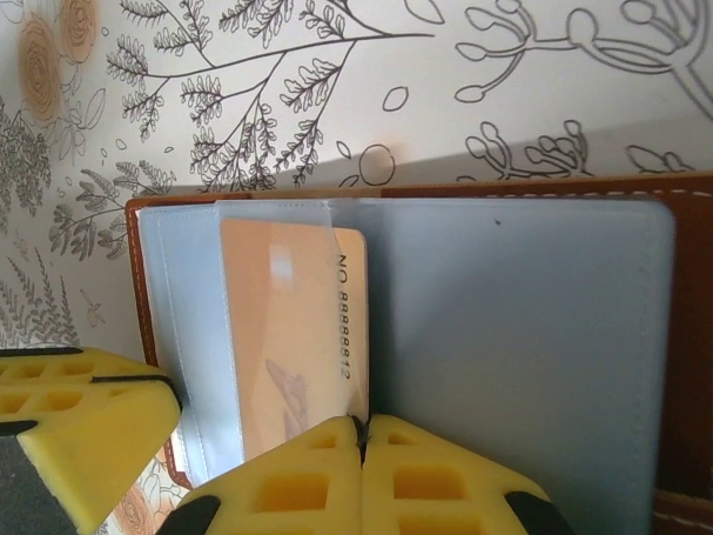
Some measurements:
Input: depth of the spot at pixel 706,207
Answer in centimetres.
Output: 6.2 cm
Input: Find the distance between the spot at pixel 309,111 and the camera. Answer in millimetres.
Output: 106 mm
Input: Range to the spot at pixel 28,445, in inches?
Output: 4.3 in
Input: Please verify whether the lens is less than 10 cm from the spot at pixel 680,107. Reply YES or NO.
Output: YES
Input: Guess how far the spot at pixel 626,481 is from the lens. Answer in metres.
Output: 0.064 m
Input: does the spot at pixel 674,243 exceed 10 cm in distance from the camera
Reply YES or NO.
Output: NO
